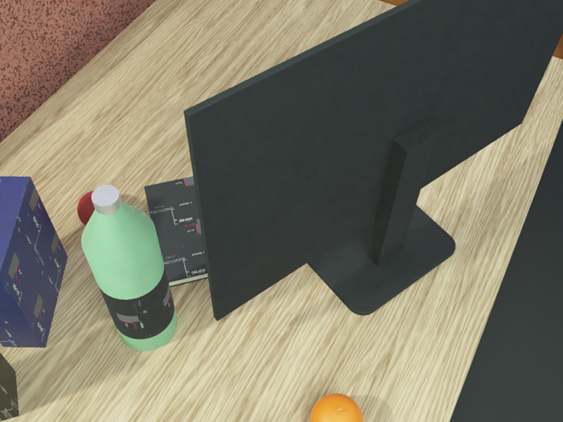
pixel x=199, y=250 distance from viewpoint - 101cm
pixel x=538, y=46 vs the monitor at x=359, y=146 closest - The monitor at x=359, y=146
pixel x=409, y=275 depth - 100cm
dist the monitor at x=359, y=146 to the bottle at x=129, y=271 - 31cm
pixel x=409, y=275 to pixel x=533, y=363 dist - 87cm
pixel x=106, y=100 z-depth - 123cm
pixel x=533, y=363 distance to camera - 167cm
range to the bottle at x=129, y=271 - 75cm
